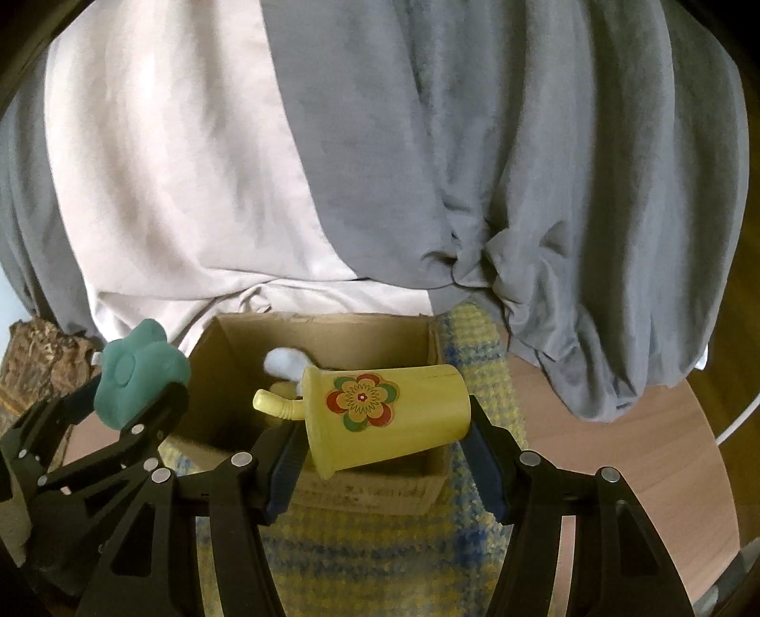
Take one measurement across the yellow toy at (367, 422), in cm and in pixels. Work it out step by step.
True span ≈ 3.3 cm
Endpoints: (352, 371), (379, 461)
Span in the image = sqrt((379 - 352)^2 + (461 - 371)^2) = 94 px
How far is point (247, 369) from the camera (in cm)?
33.4
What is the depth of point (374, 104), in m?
0.23
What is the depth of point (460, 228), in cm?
35.8
